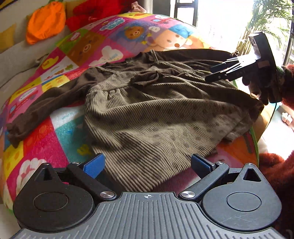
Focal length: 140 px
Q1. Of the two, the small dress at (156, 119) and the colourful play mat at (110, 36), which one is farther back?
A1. The colourful play mat.

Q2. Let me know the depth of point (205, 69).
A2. It's about 15.5 inches away.

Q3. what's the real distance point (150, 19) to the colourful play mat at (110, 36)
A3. About 8.7 inches, straight-line.

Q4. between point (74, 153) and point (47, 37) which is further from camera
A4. The farther one is point (47, 37).

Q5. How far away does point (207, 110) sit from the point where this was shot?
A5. I'd estimate 9.3 inches.

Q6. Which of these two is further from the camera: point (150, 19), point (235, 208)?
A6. That's point (150, 19).

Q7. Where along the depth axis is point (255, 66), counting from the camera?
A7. That's 8.0 inches.

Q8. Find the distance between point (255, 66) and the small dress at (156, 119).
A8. Looks like 9.4 inches.

